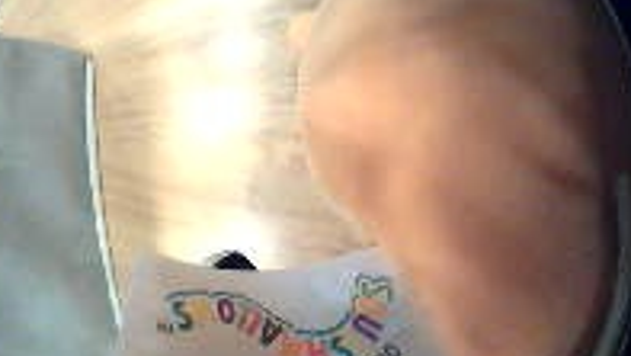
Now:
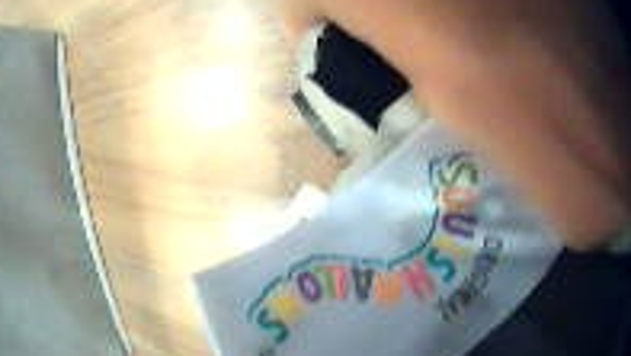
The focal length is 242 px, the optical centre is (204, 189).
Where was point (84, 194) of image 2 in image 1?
[101, 208]
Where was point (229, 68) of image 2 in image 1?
[245, 107]
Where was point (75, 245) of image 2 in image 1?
[90, 250]
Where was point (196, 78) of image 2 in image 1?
[217, 112]
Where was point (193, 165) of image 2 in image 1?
[209, 184]
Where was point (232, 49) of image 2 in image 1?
[249, 91]
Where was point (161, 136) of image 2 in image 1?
[182, 158]
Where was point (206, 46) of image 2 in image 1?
[227, 86]
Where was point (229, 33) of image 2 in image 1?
[247, 78]
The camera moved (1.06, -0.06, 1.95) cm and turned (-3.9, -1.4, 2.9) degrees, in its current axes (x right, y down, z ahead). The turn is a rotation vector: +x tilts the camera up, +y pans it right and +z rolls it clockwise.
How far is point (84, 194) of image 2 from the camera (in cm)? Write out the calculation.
Same point in image 1: (101, 208)
Lens distortion: too large to triangulate
Estimated depth ≈ 16.6 cm
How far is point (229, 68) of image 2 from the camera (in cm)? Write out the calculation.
Same point in image 1: (245, 107)
Lens distortion: too large to triangulate
Estimated depth ≈ 8.8 cm
